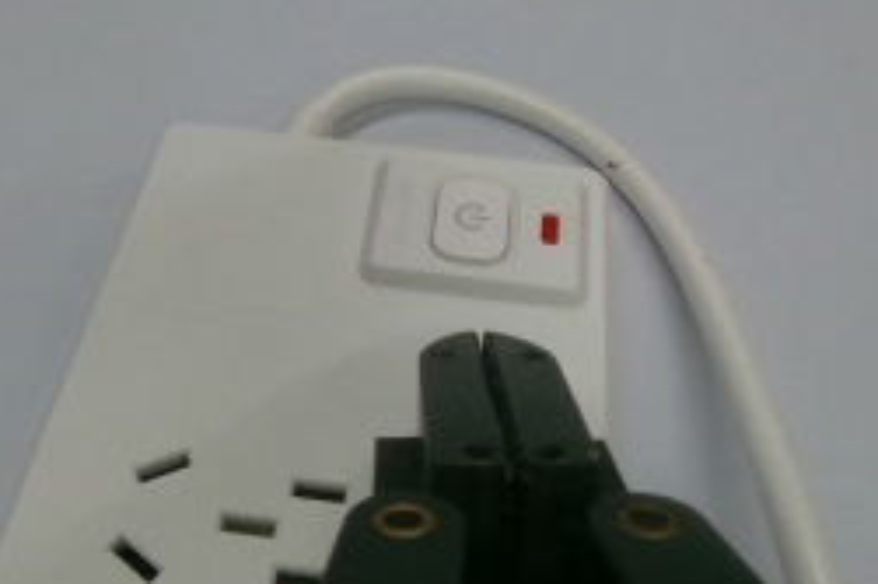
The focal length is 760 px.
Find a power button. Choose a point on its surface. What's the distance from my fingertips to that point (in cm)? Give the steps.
Where the fingertips would meet: pixel (467, 407), depth ≈ 11.4 cm
Power button: pixel (470, 222), depth ≈ 13.2 cm
Ahead = object depth - fingertip depth = 13.2 - 11.4 = 1.8 cm
Right of the fingertips ≈ 0.2 cm
Down from the fingertips ≈ -3.1 cm
Straight-line distance = sqrt(ahead^2 + right^2 + down^2) = sqrt(1.8^2 + 0.2^2 + (-3.1)^2) = 3.6 cm
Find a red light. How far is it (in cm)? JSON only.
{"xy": [554, 232], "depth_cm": 13.3}
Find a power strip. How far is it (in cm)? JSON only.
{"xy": [239, 393], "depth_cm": 11.8}
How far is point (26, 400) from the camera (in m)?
0.14
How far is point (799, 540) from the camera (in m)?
0.13
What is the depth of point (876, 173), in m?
0.18
